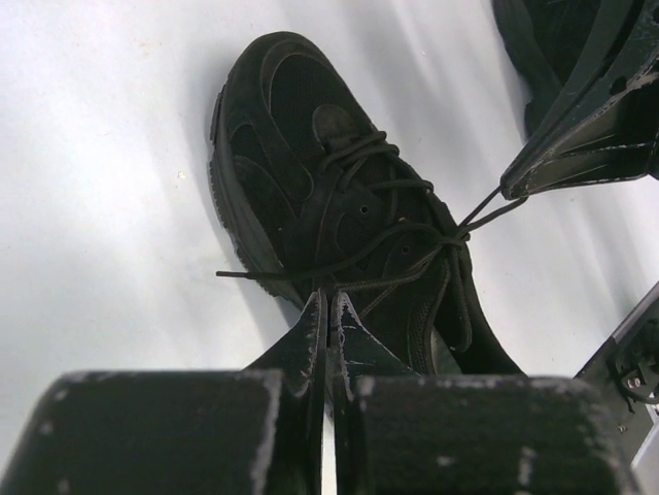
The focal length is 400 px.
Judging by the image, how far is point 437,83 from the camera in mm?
387

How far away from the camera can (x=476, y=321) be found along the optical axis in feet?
0.779

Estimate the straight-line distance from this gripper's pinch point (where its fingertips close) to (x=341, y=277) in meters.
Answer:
0.068

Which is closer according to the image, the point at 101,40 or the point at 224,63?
the point at 101,40

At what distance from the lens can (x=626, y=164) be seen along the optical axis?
0.797 feet

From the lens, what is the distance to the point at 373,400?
34mm

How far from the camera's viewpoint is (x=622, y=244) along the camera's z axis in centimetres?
51.7

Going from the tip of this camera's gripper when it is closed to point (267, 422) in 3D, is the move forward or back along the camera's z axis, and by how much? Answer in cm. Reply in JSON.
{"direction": "back", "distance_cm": 11.3}

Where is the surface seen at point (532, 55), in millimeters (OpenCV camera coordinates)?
(220, -215, 439)

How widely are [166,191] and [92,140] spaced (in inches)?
1.88

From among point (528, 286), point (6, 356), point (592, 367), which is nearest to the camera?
point (6, 356)

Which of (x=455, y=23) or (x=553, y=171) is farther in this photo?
(x=455, y=23)

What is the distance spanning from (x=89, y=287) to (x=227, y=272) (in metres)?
0.076

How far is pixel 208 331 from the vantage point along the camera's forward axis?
244 mm

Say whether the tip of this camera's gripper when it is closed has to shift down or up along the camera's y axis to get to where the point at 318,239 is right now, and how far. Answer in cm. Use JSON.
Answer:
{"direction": "up", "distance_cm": 2.4}

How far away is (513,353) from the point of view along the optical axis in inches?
14.97

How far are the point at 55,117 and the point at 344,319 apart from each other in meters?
0.213

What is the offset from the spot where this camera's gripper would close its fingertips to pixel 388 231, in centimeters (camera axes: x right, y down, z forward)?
(3.0, -2.7, 5.6)

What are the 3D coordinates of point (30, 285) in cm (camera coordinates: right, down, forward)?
(-15.5, 1.8, 20.3)

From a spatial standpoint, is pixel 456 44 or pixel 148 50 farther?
pixel 456 44

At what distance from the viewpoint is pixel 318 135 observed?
22.2 centimetres

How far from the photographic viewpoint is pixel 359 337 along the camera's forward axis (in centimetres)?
9.7

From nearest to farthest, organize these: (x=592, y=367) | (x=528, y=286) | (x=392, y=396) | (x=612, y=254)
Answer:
(x=392, y=396) → (x=528, y=286) → (x=592, y=367) → (x=612, y=254)

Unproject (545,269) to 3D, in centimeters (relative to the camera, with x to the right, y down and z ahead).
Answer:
(22.5, 2.0, 42.5)

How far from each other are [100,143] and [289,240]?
0.405 ft

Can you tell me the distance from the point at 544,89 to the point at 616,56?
25.0cm

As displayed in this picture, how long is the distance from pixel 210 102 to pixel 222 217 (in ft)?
0.264
